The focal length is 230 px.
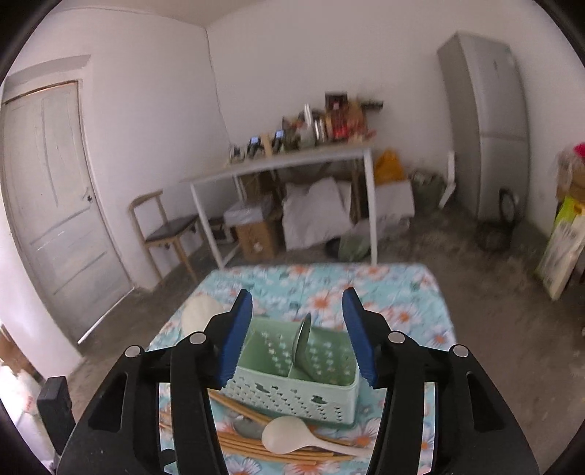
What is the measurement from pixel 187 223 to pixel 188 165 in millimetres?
808

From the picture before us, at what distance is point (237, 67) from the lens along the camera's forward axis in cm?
196.2

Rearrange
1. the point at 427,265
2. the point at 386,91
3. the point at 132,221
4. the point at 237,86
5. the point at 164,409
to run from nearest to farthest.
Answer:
the point at 164,409 → the point at 427,265 → the point at 132,221 → the point at 386,91 → the point at 237,86

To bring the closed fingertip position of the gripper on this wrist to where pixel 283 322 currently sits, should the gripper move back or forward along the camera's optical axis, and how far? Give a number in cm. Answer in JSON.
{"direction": "forward", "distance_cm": 9.4}

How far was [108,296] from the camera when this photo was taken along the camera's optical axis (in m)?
1.330

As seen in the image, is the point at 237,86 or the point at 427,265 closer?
the point at 427,265

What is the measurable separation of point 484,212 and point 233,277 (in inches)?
76.34

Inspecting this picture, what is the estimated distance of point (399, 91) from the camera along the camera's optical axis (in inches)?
65.09

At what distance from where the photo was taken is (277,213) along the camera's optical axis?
1609 millimetres

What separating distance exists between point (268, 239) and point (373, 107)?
1513mm

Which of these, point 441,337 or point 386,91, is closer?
point 441,337

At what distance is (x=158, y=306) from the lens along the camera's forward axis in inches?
52.70

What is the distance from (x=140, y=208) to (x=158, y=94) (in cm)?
113.5

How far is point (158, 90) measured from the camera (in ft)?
4.872

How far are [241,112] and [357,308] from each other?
8.797ft

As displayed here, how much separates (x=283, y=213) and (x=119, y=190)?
4.368 feet

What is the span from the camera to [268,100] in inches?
81.03

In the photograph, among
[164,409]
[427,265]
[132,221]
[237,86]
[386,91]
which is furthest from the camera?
[237,86]

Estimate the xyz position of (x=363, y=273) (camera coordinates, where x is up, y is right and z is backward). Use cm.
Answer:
(-6.4, 13.2, -44.4)

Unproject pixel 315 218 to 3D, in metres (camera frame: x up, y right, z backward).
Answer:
(0.179, 0.125, -1.659)

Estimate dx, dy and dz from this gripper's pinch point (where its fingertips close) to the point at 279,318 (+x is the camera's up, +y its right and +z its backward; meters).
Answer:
(-0.102, -0.037, -0.264)

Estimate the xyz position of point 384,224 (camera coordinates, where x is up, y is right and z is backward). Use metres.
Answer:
(0.127, 0.594, -1.480)

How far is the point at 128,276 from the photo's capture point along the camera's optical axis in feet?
5.032

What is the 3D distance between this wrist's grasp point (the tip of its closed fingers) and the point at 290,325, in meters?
0.105

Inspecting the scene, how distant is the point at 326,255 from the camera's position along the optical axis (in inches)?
60.46

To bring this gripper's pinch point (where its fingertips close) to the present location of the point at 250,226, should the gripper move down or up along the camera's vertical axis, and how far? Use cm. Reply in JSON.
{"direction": "up", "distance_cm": 14.6}
